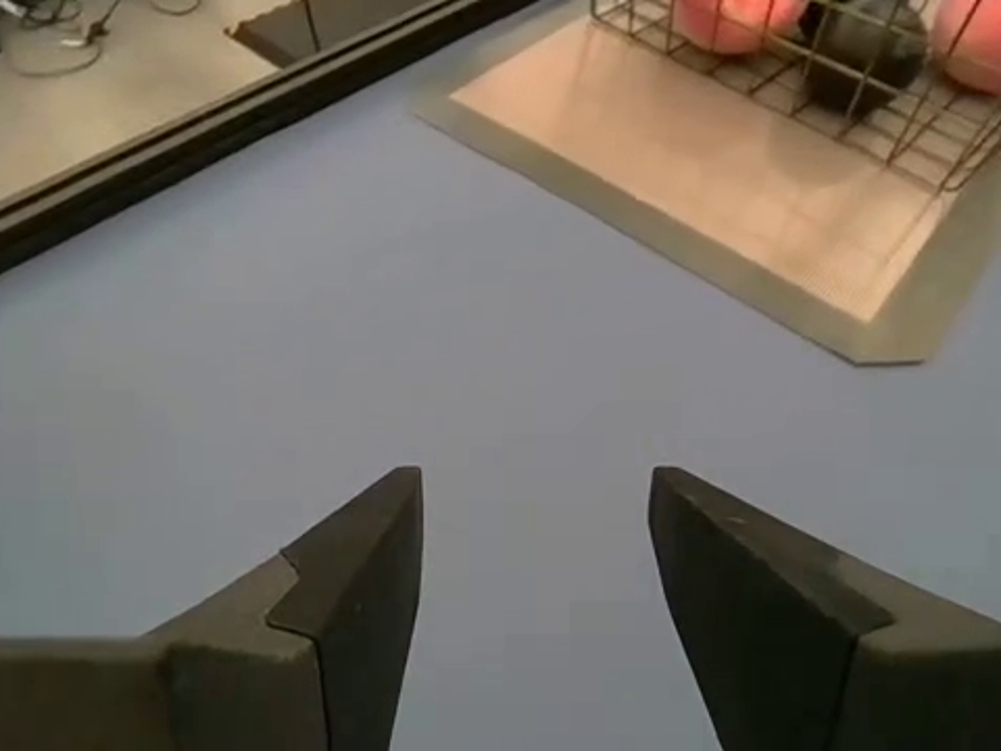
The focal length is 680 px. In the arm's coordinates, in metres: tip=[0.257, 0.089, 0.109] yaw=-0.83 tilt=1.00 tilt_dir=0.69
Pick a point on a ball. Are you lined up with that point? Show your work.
Ball: at (991, 63)
Going straight down, the gripper lands at: (483, 681)
Error right in the image ≈ 0.280 m
Error up in the image ≈ 0.310 m
Image right, in the arm's axes = (cos(yaw), sin(yaw)) = (cos(-0.83), sin(-0.83)) = (0.675, -0.738)
Image up, in the arm's axes = (-sin(yaw), cos(yaw)) = (0.738, 0.675)
Move = error right × image right + error up × image up = 0.280 × (0.675, -0.738) + 0.310 × (0.738, 0.675) = (0.418, 0.003) m
Goal = tip + move = (0.257, 0.089) + (0.418, 0.003) = (0.675, 0.092) m
Length of the move = √(0.418² + 0.003²) = 0.418 m
Lined up (within 0.02 m)? 0.418 ≥ 0.02, so no
